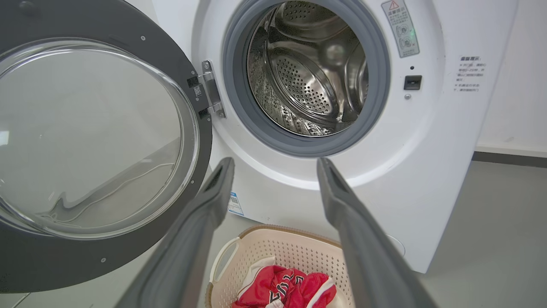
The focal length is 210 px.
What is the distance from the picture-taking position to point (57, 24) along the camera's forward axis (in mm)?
301

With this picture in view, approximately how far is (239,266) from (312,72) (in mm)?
660

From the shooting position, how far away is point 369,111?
0.374 metres

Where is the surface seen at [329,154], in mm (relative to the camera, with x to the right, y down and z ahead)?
(126, 4, 459)

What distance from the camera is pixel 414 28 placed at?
28.7cm

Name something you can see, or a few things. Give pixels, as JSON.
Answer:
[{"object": "door", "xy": [43, 265]}]

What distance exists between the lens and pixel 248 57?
486 mm

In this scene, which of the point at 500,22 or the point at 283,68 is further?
the point at 283,68

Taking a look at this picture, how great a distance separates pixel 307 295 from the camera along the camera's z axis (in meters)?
0.462

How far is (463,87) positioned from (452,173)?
0.480ft

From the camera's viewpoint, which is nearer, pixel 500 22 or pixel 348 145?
pixel 500 22

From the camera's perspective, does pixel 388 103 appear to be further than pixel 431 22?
Yes

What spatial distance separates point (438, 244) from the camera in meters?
0.437

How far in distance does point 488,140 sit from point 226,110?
975 millimetres

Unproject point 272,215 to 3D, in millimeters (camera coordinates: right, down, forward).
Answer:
(1, 195, 655)

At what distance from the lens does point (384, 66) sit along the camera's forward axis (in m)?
0.328

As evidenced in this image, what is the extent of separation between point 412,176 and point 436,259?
345 mm

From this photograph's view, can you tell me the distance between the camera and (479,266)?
50.9 centimetres
